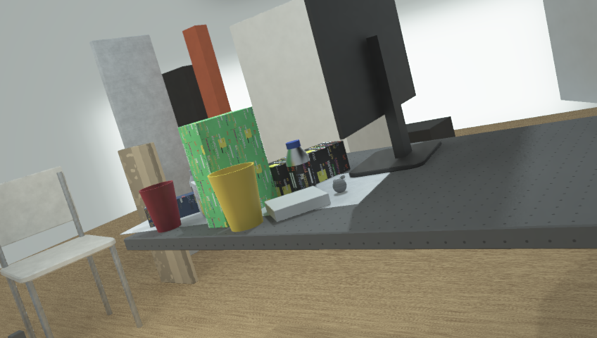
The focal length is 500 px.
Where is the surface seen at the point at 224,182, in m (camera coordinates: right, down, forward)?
(-0.131, 0.024, 0.882)

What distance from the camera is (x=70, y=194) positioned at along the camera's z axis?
2.646m

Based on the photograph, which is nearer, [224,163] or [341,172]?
[224,163]

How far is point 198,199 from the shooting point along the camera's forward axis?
1113 millimetres

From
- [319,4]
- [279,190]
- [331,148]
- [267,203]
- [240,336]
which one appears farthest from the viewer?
[240,336]

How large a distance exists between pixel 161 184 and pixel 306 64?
1.597m

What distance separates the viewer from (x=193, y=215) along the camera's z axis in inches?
45.40

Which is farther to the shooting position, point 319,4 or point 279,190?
point 279,190

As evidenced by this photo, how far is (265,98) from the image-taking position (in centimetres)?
279.0

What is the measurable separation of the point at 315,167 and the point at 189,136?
306mm

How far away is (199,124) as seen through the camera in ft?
3.057

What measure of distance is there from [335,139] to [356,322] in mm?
1001

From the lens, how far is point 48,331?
7.151ft

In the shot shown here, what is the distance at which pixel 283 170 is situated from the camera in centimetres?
107.2

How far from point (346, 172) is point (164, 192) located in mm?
411

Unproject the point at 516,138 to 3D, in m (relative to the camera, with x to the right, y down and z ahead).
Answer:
(0.453, -0.064, 1.041)

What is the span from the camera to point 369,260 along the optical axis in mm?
2502
